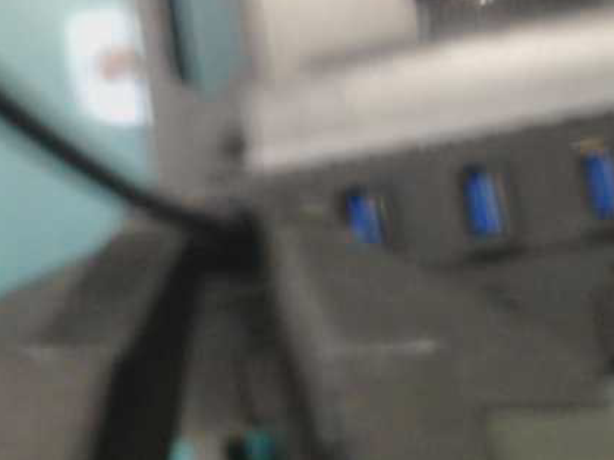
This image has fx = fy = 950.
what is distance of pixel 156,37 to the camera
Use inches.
8.9

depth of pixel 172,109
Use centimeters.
22.2

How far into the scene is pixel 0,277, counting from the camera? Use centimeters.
23.2

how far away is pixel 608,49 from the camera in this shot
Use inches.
6.6

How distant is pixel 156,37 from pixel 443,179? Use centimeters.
9.1

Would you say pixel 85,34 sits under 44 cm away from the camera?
Yes.

